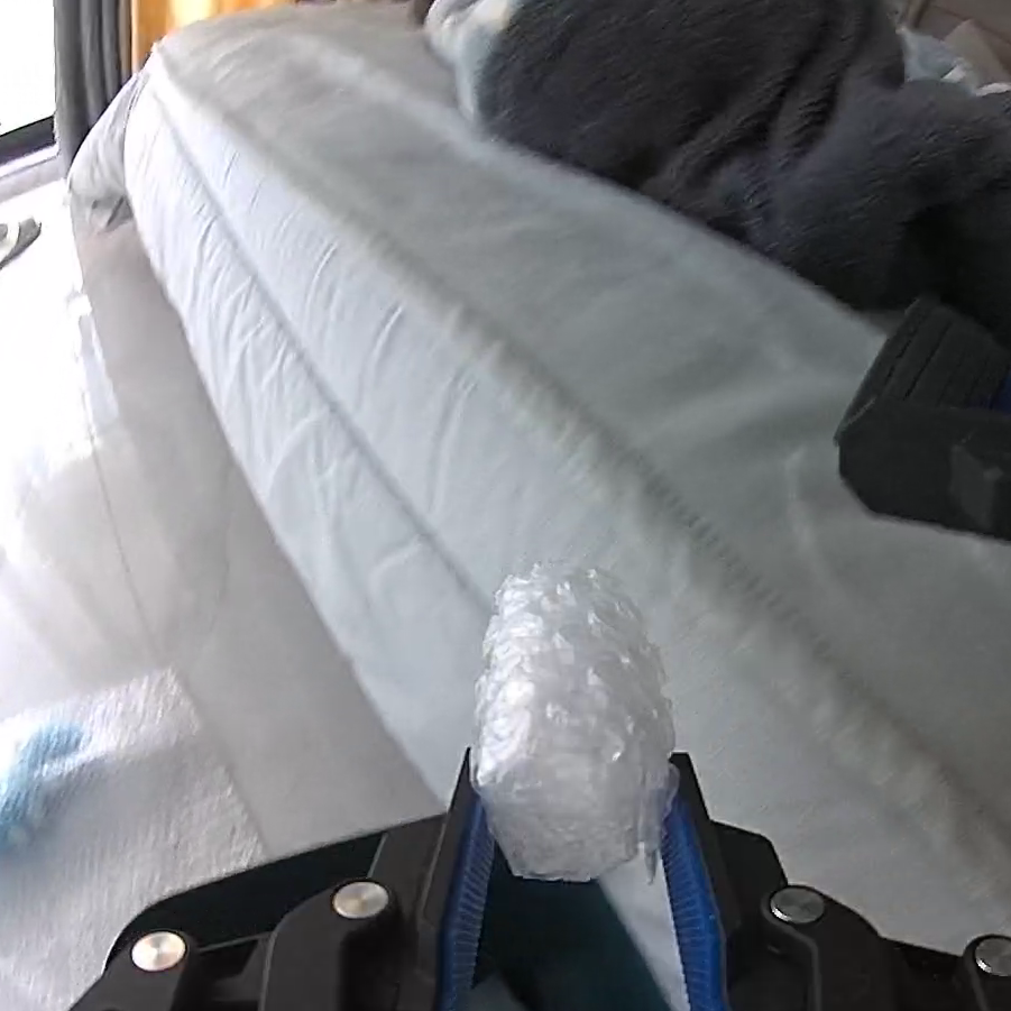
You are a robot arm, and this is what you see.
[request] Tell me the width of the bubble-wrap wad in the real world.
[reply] ~3.2 centimeters
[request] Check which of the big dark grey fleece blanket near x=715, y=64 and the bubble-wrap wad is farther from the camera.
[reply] the big dark grey fleece blanket
